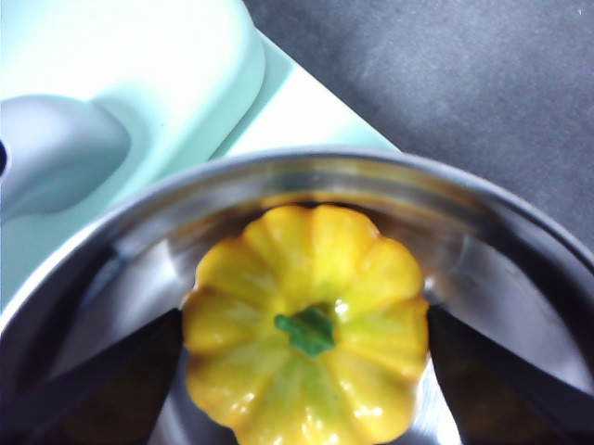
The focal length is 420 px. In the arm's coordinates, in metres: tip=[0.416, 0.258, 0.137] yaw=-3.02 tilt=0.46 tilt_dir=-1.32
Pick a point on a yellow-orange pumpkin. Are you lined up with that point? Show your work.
Yellow-orange pumpkin: pixel (306, 324)
Spot straight below the gripper: (307, 321)
Offset right in the picture ≈ 0.001 m
Offset up in the picture ≈ 0.002 m
Picture right, in the arm's axes = (cos(yaw), sin(yaw)) = (cos(-3.02), sin(-3.02)) = (-0.993, -0.121)
Picture up, in the arm's axes = (-sin(yaw), cos(yaw)) = (0.121, -0.993)
Move = offset right × picture right + offset up × picture up = 0.001 × (-0.993, -0.121) + 0.002 × (0.121, -0.993) = (-0.001, -0.002) m
Goal = tip + move = (0.416, 0.258) + (-0.001, -0.002) = (0.415, 0.256) m
Distance to move = √((-0.001)² + (-0.002)²) = 0.002 m
Lined up (within 0.02 m)? 0.002 < 0.02, so yes
